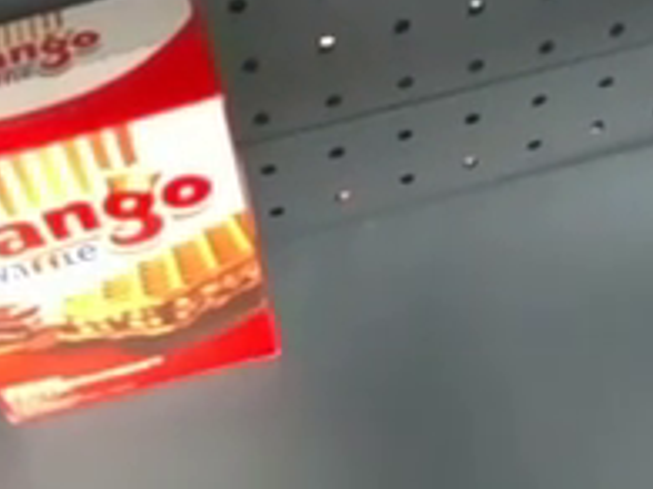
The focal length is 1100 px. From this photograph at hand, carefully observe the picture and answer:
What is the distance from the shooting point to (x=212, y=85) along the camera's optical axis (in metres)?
0.285

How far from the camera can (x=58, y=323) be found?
0.346 metres

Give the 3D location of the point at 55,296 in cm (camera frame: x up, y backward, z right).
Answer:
(-1.6, -33.3, -8.4)

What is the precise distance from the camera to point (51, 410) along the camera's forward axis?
0.389 m

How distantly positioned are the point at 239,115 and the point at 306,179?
0.147 feet

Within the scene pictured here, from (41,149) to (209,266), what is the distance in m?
0.082

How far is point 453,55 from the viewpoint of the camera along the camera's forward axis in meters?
0.376

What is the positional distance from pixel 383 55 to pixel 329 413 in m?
0.125

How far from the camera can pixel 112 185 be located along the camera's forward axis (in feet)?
0.979

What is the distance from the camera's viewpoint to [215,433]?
1.254ft

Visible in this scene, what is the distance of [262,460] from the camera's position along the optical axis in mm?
375

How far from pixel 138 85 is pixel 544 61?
0.541ft

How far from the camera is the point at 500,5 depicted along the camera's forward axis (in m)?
0.362

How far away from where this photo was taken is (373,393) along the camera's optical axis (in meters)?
0.387

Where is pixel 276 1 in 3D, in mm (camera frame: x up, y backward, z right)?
(76, -339, -16)

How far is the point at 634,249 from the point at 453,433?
0.101 metres

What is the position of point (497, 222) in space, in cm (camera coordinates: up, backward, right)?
(0.9, -42.5, 6.5)

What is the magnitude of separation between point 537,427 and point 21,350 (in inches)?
6.84
